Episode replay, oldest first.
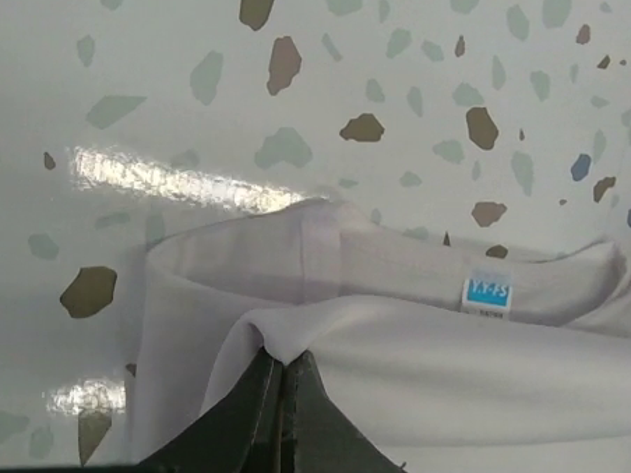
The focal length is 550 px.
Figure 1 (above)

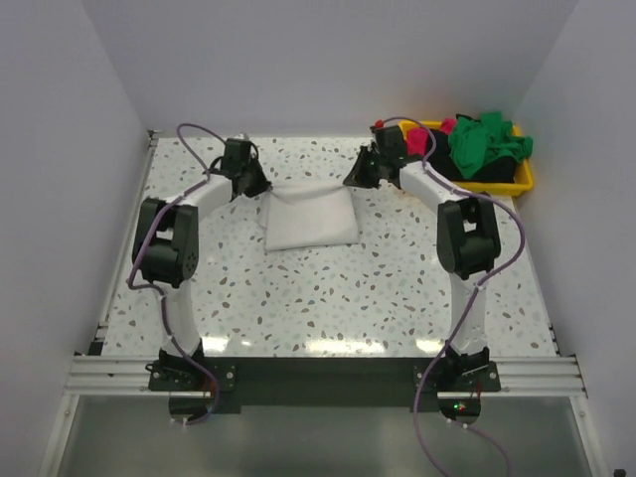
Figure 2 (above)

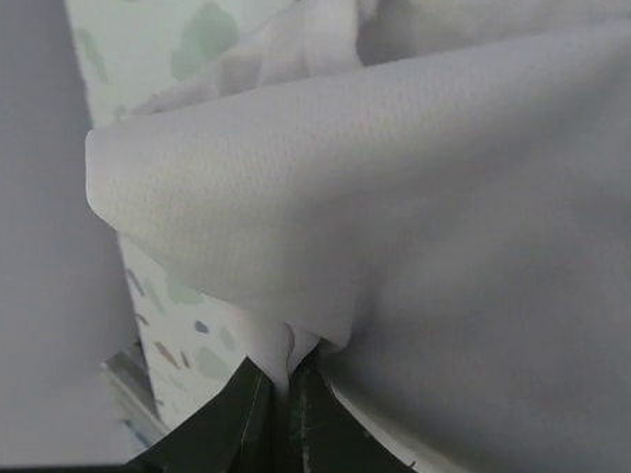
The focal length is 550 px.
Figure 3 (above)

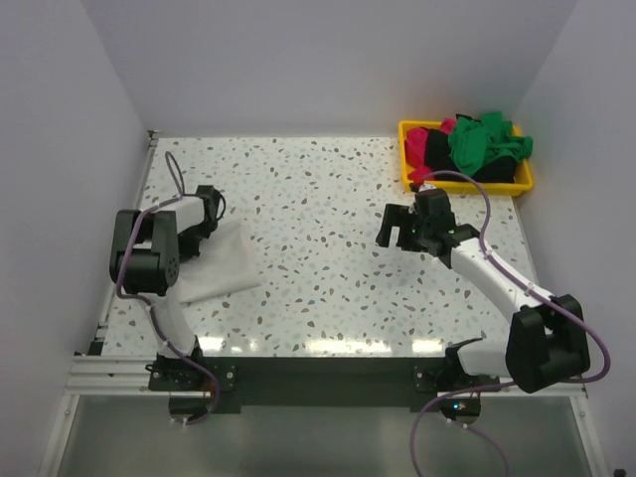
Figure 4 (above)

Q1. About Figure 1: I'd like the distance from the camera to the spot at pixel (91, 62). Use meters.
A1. Around 0.167 m.

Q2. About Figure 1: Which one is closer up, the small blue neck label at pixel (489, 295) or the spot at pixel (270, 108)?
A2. The nearer one is the spot at pixel (270, 108).

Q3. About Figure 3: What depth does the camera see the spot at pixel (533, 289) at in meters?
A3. The spot at pixel (533, 289) sits about 0.098 m away.

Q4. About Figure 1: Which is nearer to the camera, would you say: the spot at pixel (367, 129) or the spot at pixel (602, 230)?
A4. Looks like the spot at pixel (367, 129).

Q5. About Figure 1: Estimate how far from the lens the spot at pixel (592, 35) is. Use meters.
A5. Around 0.268 m.

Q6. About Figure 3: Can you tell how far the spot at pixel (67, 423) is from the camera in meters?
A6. Estimated at 0.388 m.

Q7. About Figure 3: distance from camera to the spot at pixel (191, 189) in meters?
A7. Roughly 0.093 m from the viewpoint.

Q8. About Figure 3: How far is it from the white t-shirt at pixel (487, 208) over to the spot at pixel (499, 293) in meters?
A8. Approximately 0.018 m.

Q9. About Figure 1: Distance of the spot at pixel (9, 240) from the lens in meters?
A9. Roughly 0.161 m from the viewpoint.

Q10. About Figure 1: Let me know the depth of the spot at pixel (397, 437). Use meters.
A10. Its depth is about 0.174 m.

